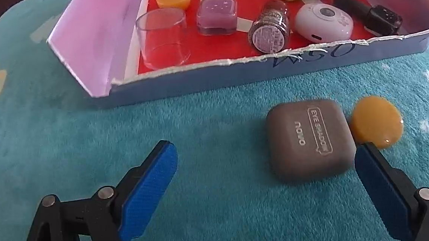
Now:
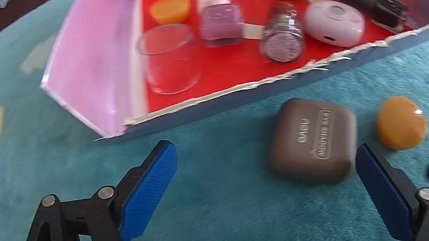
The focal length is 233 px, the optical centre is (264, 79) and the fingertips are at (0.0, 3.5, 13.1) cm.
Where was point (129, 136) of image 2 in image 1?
[115, 100]
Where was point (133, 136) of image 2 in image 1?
[119, 103]
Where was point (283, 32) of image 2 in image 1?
[270, 24]
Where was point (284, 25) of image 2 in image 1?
[272, 18]
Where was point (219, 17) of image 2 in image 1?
[215, 8]
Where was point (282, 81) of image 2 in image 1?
[256, 63]
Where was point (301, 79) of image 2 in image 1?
[276, 66]
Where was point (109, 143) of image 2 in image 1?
[97, 106]
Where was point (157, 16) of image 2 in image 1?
[161, 3]
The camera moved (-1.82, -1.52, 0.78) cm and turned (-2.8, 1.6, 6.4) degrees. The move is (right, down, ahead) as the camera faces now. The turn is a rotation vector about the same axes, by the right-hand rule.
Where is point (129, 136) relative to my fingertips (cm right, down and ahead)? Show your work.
Same point in image 1: (115, 100)
Lens distortion: large, but it mostly cancels out here
With the camera's turn undone = (115, 100) rotated by (2.8, -1.6, -6.4) degrees = (109, 106)
Shift in y = 106 - 136 = -30 px
Pixels from centre = 106 - 79 = 27 px
Depth = (focal length * move down - pixels from centre * move ahead) / shift = (233 * (-1.52) - 27 * 0.78) / (-30) = (-354.16 - 21.06) / (-30) = -375.22 / (-30) = 12.5 cm
Right of the camera ~ -8.4 cm
Down from the camera ~ 3.6 cm
From the fingertips = (right, down, depth) - fingertips = (-8.4, 3.6, 12.5) - (0.0, 3.5, 13.1) = (-8.4, 0.1, -0.6) cm
Between the fingers? no
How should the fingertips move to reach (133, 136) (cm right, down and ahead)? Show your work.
Same point in image 1: (119, 103)
Lens distortion: large, but it mostly cancels out here
With the camera's turn undone = (119, 103) rotated by (2.8, -1.6, -6.4) degrees = (114, 108)
Shift in y = 108 - 136 = -28 px
Pixels from centre = 108 - 79 = 29 px
Depth = (focal length * move down - pixels from centre * move ahead) / shift = (233 * (-1.52) - 29 * 0.78) / (-28) = (-354.16 - 22.62) / (-28) = -376.78 / (-28) = 13.5 cm
Right of the camera ~ -8.8 cm
Down from the camera ~ 3.8 cm
From the fingertips = (right, down, depth) - fingertips = (-8.8, 3.8, 13.5) - (0.0, 3.5, 13.1) = (-8.8, 0.3, 0.4) cm
Between the fingers? no
